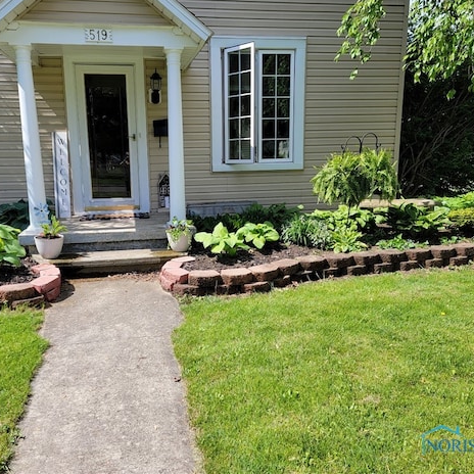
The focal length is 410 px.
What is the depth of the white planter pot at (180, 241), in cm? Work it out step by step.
Endpoints: (166, 237), (192, 237)
True size ≈ 30.0 cm
Size in the image = 192 - 166 = 26 px
Depth = focal length * true size / size in the image = 410 * 30.0 / 26 = 473.1 cm
